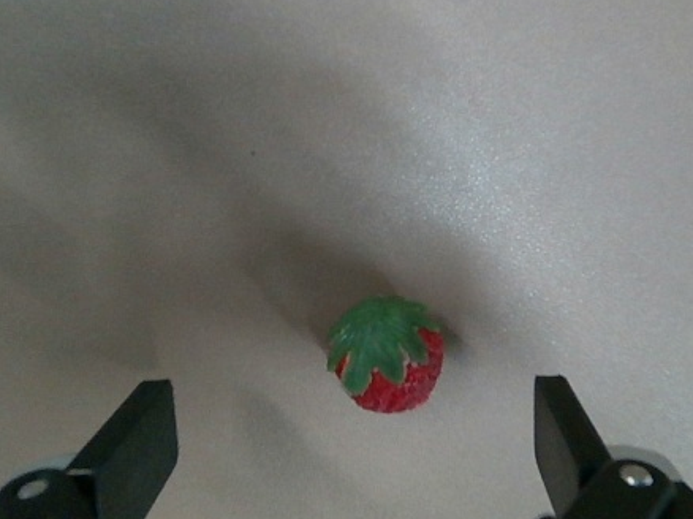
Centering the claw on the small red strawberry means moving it 8 millimeters right and 15 millimeters up.
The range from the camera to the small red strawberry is 162 millimeters.
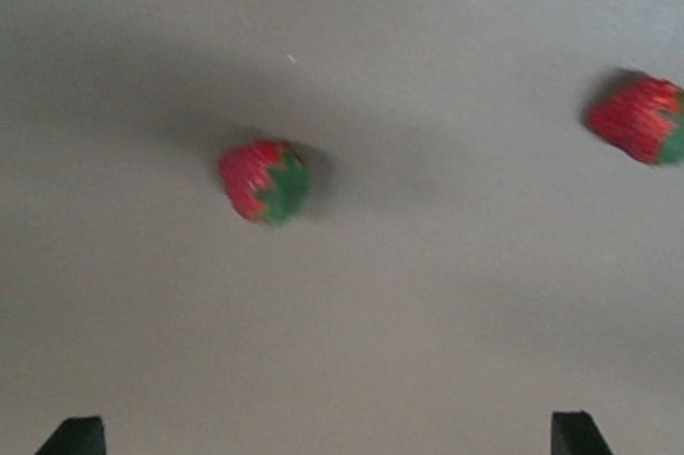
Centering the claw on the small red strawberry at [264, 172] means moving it 30 millimeters left and 39 millimeters up.
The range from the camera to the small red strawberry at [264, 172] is 276 millimeters.
